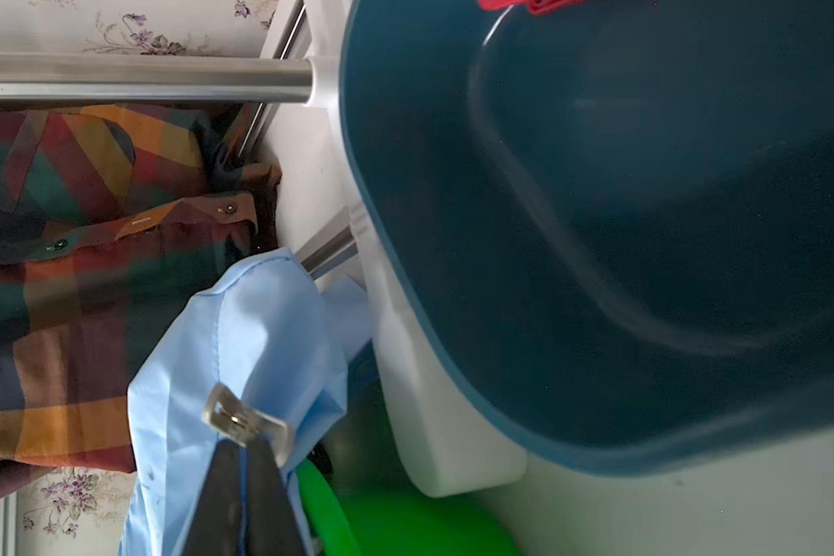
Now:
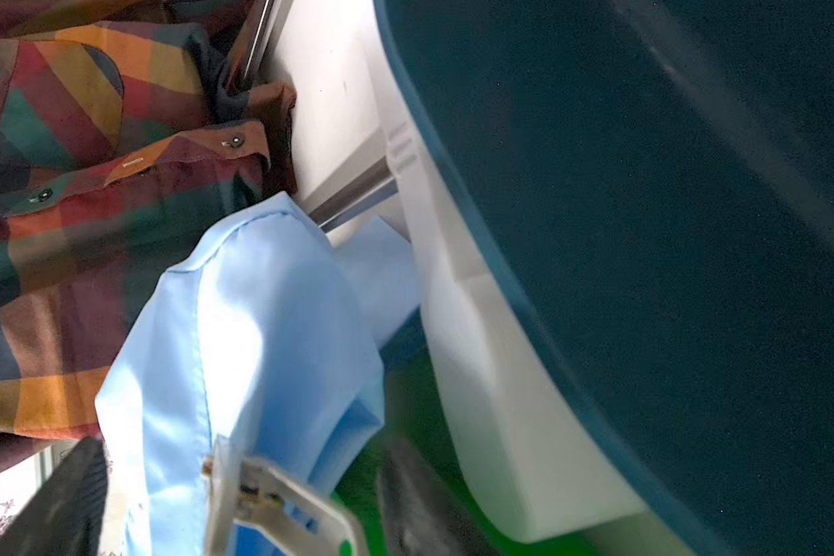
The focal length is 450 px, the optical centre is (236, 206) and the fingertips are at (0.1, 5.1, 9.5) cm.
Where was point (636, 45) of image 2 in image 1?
[495, 169]
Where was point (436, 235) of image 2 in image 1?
[382, 283]
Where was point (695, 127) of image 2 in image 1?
[527, 222]
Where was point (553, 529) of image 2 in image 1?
[457, 488]
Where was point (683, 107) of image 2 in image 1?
[521, 209]
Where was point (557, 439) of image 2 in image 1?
[459, 422]
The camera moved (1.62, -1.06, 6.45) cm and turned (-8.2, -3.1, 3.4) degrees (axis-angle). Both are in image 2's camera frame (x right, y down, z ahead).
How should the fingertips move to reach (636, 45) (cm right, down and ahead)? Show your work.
Same point in image 1: (495, 169)
Lens distortion: small
Without the rotation = (495, 169) rotated by (8.2, 3.1, -3.4) degrees = (531, 83)
Parallax in x = 531 - 636 = -105 px
Pixels from centre = 531 - 236 = 295 px
Depth = (focal length * move right - pixels from centre * move ahead) / parallax = (450 * 1.62 - 295 * 6.45) / (-105) = (729 - 1902.75) / (-105) = -1173.75 / (-105) = 11.2 cm
Right of the camera: about 10.0 cm
Down from the camera: about -3.7 cm
From the fingertips = (right, down, depth) - fingertips = (10.0, -3.7, 11.2) - (0.1, 5.1, 9.5) = (9.9, -8.8, 1.7) cm
Is that point where the fingertips would close? no
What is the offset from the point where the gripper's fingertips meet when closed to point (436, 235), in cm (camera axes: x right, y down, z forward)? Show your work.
Same point in image 1: (382, 283)
Lens distortion: small, but non-square pixels can throw off triangulation
Depth: about 14.6 cm
Right of the camera = (x - centre x) * depth / focal length = (436 - 236) * 14.6 / 450 = 6.5 cm
Down from the camera = (y - centre y) * depth / focal length = (235 - 206) * 14.6 / 450 = 0.9 cm
From the fingertips = (right, down, depth) - fingertips = (6.5, 0.9, 14.6) - (0.1, 5.1, 9.5) = (6.4, -4.2, 5.1) cm
Is that point where the fingertips would close? no
